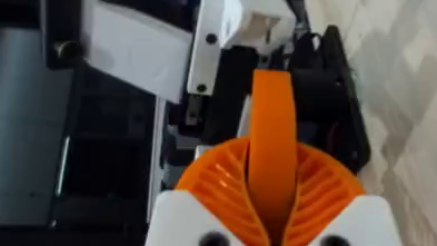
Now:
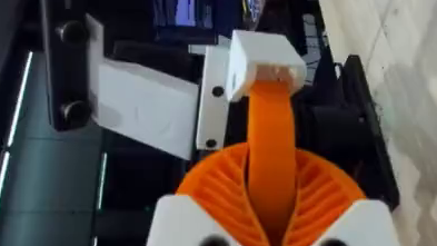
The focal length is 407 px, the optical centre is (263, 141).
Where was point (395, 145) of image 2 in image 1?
[368, 105]
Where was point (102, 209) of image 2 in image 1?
[62, 193]
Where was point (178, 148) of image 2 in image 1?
[168, 91]
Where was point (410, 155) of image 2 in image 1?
[381, 114]
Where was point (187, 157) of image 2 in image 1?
[176, 100]
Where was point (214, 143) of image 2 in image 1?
[204, 88]
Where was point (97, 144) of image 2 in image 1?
[60, 127]
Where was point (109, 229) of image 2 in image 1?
[69, 213]
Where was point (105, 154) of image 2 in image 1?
[67, 138]
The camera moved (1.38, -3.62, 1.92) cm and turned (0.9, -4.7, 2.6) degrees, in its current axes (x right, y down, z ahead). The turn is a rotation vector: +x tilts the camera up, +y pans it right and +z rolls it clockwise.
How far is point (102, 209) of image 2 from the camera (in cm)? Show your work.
In image 1: (62, 193)
Lens distortion: small
With the camera's turn undone = (62, 193) rotated by (-0.9, 4.7, -2.6) degrees = (104, 206)
Shift in y = 206 - 209 = -3 px, too small to triangulate
Depth by eye ≈ 343.7 cm
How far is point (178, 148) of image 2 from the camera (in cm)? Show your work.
In image 1: (168, 91)
Lens distortion: small
With the camera's turn undone = (168, 91) rotated by (-0.9, 4.7, -2.6) degrees = (201, 102)
Shift in y = 102 - 148 = -46 px
Pixels from centre = 102 - 141 = -39 px
Depth = (focal length × move down - pixels from centre × move ahead) / shift = (407 × (-3.62) - (-39) × 1.92) / (-46) = (-1473.34 - (-74.88)) / (-46) = -1398.46 / (-46) = 30.4 cm
